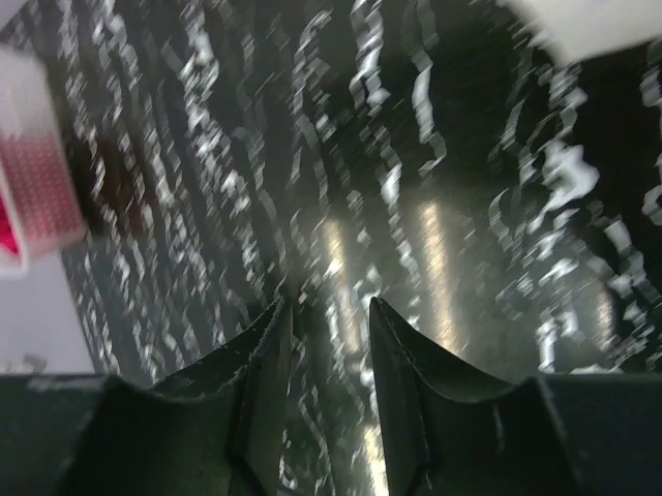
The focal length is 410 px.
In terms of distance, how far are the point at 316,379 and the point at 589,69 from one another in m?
0.36

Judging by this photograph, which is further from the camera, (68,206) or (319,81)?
(68,206)

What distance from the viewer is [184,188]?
486 millimetres

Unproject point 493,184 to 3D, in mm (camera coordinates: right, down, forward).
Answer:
(111, -48, 282)

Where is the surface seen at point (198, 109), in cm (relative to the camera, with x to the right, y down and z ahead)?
(-14.9, -15.6, 43.8)

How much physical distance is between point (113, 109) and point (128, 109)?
3.8 cm

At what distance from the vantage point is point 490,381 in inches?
3.12

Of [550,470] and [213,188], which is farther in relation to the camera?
[213,188]

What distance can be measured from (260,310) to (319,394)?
0.11 meters

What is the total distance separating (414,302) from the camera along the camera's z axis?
13.47 inches

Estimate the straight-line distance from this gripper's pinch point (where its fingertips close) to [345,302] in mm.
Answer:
238

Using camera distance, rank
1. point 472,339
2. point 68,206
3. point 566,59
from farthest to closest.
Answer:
1. point 68,206
2. point 472,339
3. point 566,59

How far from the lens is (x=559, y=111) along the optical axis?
0.25 meters

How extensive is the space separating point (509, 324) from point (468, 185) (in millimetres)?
108

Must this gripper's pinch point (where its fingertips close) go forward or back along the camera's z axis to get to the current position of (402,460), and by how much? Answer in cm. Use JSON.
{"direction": "back", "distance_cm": 6.5}

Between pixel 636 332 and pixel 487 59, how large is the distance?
0.656 ft

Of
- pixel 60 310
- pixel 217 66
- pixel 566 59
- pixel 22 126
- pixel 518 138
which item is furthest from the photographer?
pixel 60 310

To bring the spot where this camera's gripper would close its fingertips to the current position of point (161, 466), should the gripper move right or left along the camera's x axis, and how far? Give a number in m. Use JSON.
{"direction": "left", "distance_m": 0.018}

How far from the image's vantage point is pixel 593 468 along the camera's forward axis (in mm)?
30

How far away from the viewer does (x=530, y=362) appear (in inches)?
11.72

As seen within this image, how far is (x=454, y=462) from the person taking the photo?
0.189ft

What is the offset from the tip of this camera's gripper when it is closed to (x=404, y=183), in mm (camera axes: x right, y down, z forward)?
(57, -74, 171)

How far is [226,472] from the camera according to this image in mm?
65

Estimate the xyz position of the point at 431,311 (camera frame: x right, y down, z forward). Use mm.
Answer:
(80, 49, 335)

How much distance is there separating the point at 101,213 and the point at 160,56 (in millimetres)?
287

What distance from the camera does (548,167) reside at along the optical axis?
0.26 m

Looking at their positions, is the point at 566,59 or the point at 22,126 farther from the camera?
the point at 22,126
